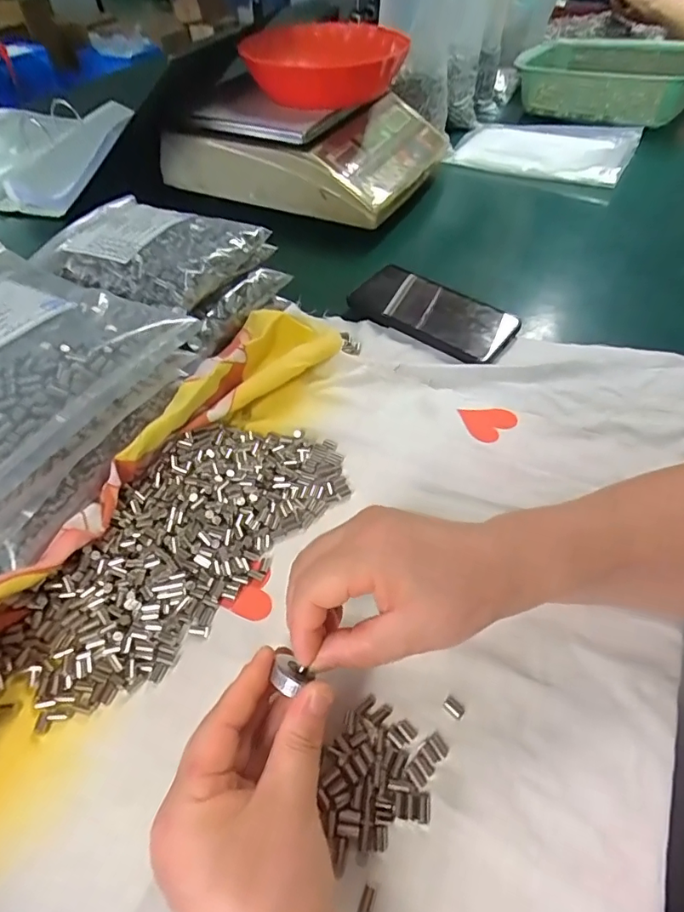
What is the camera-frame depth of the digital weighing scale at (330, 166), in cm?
69.3
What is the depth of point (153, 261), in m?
0.419
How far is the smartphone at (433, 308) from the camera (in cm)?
49.6
